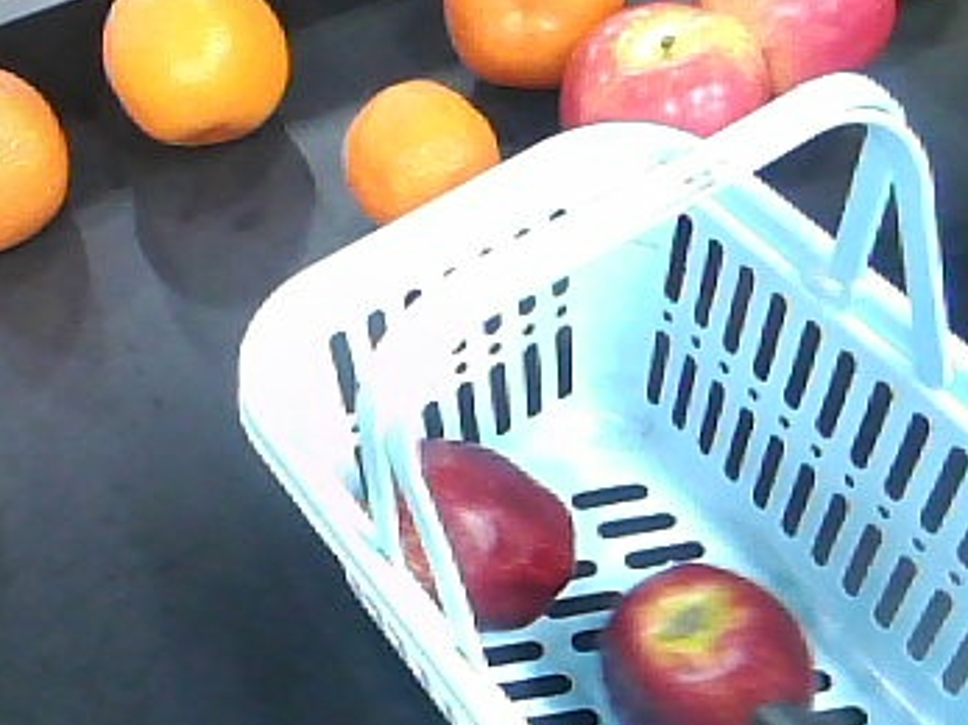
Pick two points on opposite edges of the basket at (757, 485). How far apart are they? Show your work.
Actual size ≈ 19.5 cm
Endpoints: (437, 704), (962, 345)
Apparent size = √((962 - 437)² + (704 - 345)²) = 636 px
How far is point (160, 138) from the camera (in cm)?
72.8
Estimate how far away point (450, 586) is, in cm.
38.1
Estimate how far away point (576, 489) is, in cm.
59.2
